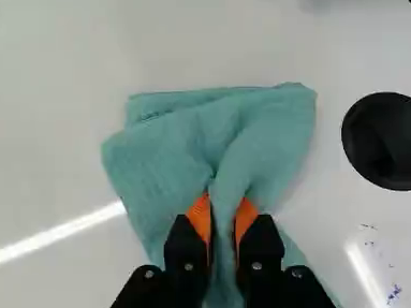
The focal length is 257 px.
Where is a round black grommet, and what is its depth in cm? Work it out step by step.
Pixel: (394, 141)
Opposite edges: (393, 92), (393, 190)
Apparent span = 190 − 92 = 98 px
True span ≈ 8.8 cm
Depth = focal length × true span ÷ apparent span = 257 × 8.8 ÷ 98 = 23.1 cm
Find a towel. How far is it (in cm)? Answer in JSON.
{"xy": [189, 149], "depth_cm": 19.8}
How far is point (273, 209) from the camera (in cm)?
20.7
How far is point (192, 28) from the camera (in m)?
0.249
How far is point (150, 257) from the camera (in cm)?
19.4
